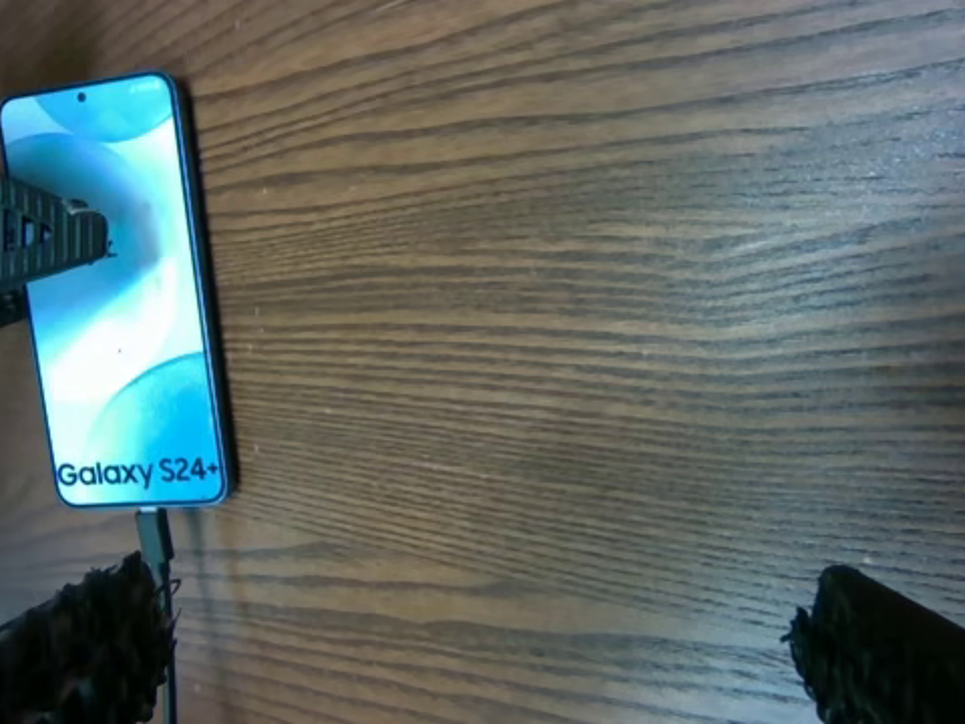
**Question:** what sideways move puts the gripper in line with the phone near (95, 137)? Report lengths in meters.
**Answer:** left 0.148

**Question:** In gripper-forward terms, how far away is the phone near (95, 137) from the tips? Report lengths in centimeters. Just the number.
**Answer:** 17.5

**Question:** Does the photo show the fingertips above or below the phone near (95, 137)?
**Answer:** below

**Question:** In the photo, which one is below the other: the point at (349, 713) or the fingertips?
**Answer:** the point at (349, 713)

